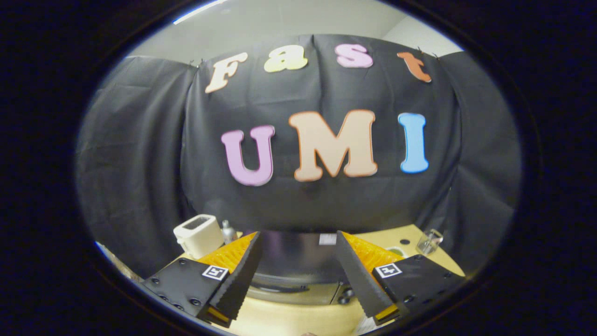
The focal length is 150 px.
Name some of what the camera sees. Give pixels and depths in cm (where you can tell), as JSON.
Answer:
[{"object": "bench", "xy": [298, 319]}, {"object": "cream toaster", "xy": [198, 234], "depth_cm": 43.1}, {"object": "toaster oven", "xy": [296, 261]}, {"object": "clear glass", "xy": [429, 241]}]

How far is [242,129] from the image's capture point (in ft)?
2.181

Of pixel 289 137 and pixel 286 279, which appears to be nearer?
pixel 286 279

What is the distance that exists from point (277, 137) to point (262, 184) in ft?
0.842

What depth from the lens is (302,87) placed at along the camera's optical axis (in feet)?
1.911

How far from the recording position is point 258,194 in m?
0.712

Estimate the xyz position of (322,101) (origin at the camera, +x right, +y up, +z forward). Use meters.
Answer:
(0.084, 0.352, 0.581)

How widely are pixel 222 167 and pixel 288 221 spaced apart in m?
0.464

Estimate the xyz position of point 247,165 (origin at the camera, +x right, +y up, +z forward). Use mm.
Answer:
(-260, 45, 698)

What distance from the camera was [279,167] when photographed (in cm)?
67.0

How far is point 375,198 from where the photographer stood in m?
0.640

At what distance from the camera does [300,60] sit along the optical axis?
554mm

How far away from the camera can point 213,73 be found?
64.6 cm

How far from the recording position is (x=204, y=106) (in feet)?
2.281

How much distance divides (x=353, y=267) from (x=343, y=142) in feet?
1.910

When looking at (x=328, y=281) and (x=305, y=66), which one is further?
(x=305, y=66)

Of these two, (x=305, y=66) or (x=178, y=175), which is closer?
(x=305, y=66)

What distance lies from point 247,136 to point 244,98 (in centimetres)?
23.9
